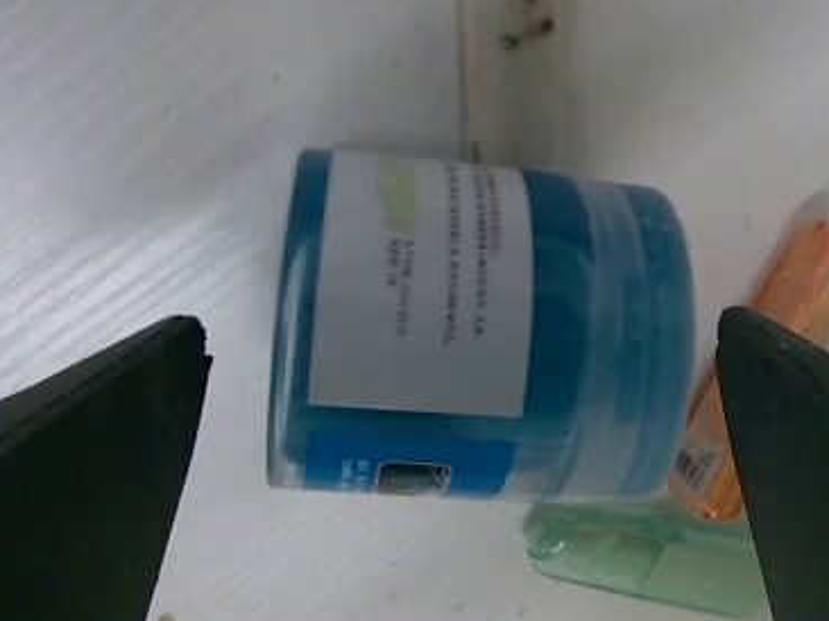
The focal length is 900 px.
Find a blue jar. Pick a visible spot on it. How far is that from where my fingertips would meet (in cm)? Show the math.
Where the fingertips would meet: at (460, 335), depth ~ 14.9 cm
Blue jar: at (483, 325), depth ~ 14.6 cm
Ahead = object depth - fingertip depth = 14.6 - 14.9 = -0.3 cm
Right of the fingertips ~ 0.4 cm
Down from the fingertips ~ -0.2 cm
Straight-line distance = sqrt(ahead**2 + right**2 + down**2) = sqrt((-0.3)**2 + 0.4**2 + (-0.2)**2) = 0.5 cm
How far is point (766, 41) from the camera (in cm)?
21.6
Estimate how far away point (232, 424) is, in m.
0.212
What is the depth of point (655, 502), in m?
0.259
